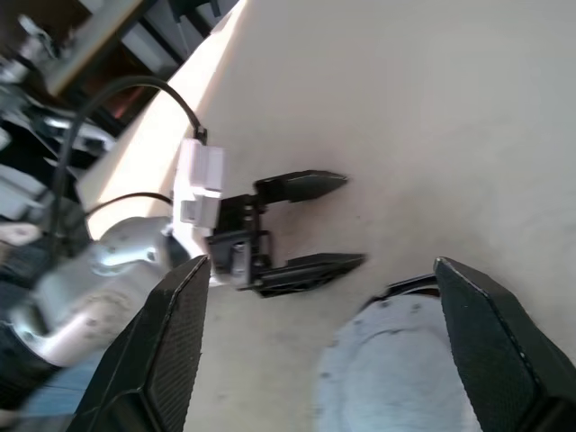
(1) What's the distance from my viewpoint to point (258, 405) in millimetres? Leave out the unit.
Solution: 225
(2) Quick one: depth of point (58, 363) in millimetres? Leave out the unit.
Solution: 240
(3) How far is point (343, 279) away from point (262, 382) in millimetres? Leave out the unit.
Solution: 86
